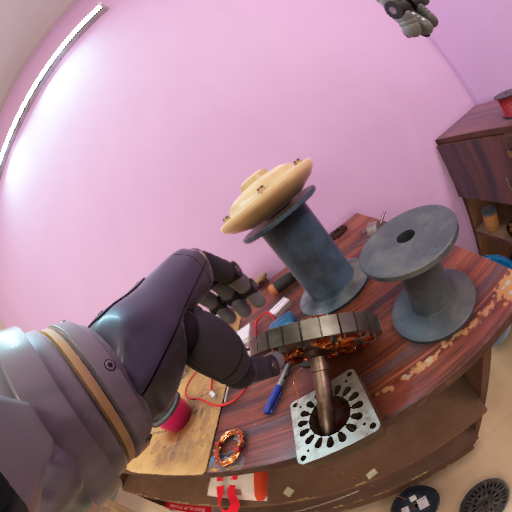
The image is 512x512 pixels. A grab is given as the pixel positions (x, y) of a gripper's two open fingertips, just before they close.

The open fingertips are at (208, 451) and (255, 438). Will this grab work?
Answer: Yes

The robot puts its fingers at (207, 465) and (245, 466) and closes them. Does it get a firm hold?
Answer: No

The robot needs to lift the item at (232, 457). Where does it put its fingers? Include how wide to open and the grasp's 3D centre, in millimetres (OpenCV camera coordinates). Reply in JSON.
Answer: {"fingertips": [[209, 449], [254, 444]], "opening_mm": 82, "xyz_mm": [-34, 250, 212]}

